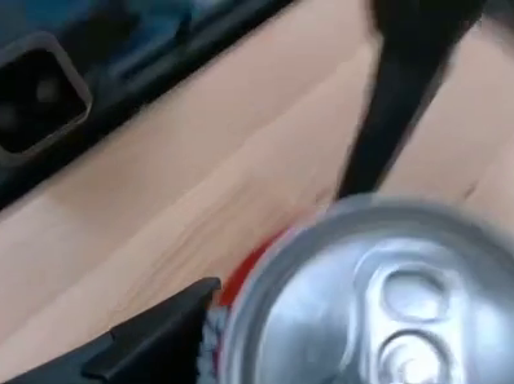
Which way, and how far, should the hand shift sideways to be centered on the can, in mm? 5 mm to the right, approximately.
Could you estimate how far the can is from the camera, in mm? Approximately 70 mm.
